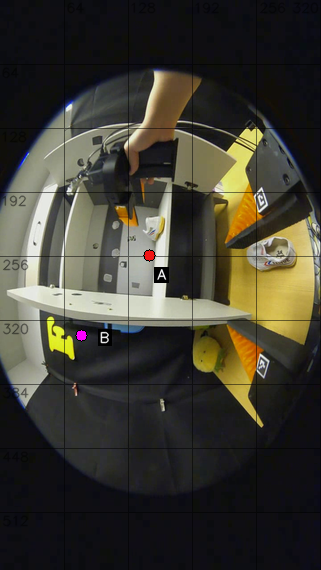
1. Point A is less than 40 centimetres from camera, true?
No.
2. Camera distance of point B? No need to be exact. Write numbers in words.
Seventy-four centimetres.
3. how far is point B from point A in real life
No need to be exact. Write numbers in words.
Seventy centimetres.
